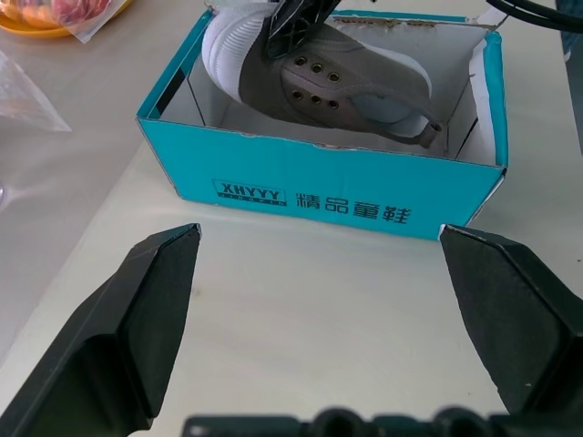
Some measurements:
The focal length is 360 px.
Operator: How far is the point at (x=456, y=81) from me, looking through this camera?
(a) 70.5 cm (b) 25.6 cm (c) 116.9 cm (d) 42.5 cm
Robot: b
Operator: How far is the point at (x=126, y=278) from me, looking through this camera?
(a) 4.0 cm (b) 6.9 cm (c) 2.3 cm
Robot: b
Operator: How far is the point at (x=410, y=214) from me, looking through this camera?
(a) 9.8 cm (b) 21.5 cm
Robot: b
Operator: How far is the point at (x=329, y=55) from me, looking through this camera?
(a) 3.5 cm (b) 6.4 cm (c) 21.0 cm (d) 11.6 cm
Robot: c
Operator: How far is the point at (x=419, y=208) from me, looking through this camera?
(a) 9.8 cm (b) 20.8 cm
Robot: b
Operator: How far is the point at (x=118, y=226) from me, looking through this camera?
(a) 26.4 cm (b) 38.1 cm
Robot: a
